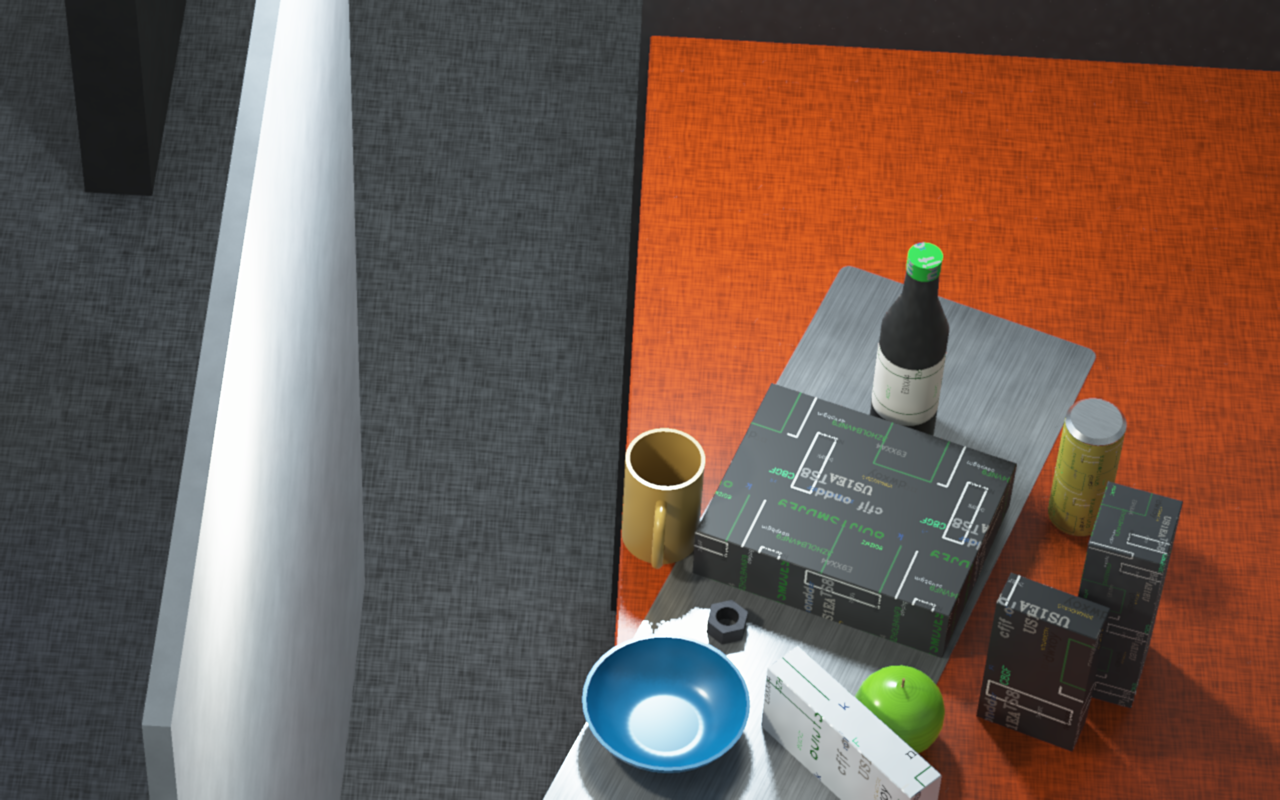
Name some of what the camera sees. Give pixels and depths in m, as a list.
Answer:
- box (1042, 661): 3.129 m

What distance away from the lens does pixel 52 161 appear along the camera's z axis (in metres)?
4.899

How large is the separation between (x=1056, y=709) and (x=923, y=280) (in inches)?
15.20

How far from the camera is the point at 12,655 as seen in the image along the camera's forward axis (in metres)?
4.382

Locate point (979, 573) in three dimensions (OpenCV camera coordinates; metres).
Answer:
(0.298, 0.152, 3.317)

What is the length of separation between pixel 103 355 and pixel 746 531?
5.315ft

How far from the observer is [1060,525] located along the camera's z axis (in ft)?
10.976

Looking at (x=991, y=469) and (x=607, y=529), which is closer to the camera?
(x=991, y=469)

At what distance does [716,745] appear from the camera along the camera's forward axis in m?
3.173

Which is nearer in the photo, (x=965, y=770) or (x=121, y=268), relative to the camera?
(x=965, y=770)

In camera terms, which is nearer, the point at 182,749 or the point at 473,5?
the point at 182,749

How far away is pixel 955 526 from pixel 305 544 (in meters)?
0.683

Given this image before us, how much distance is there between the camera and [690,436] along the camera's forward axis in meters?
3.274

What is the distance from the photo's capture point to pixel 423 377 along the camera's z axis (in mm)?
4682

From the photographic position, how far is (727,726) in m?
3.184

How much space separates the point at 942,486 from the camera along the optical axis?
3304 millimetres

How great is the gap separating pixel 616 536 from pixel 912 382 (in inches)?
42.07

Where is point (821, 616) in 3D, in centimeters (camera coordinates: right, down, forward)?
(15.7, 18.8, 328.0)
